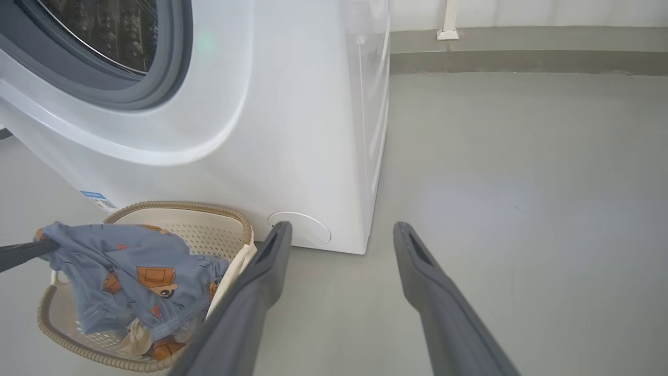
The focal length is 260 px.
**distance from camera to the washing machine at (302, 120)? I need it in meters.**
0.259 m

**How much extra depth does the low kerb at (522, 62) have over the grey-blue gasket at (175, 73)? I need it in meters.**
0.513 m

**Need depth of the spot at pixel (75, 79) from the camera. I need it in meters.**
0.311 m

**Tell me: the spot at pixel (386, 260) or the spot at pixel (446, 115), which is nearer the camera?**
the spot at pixel (386, 260)

